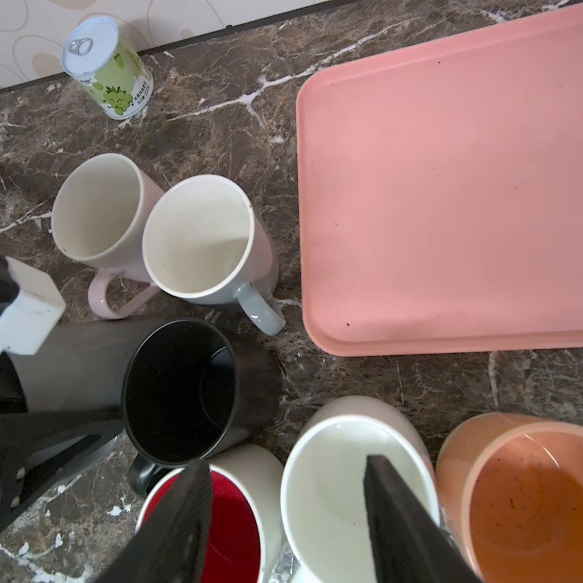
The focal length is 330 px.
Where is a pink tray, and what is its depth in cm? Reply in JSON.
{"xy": [513, 215], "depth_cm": 26.1}
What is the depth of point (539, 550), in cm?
20.1
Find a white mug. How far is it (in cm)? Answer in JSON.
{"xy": [109, 195], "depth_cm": 27.5}
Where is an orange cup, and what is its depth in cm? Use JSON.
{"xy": [558, 508], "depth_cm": 20.5}
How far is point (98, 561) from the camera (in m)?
0.281
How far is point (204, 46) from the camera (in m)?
0.399
